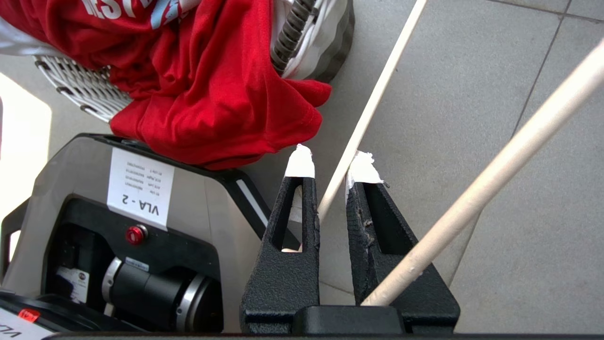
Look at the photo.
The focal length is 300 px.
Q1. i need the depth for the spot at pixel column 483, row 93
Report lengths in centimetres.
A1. Roughly 52.3 centimetres from the viewpoint.

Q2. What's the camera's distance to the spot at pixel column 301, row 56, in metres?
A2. Approximately 0.224 metres.

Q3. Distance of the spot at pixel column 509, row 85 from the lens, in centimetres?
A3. I'd estimate 51.0 centimetres.

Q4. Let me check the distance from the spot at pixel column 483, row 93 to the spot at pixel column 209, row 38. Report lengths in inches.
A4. Somewhere around 18.7 inches.

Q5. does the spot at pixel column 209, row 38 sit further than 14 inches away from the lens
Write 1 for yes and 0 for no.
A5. 0

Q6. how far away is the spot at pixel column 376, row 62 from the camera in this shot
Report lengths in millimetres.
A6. I'd estimate 553 millimetres.

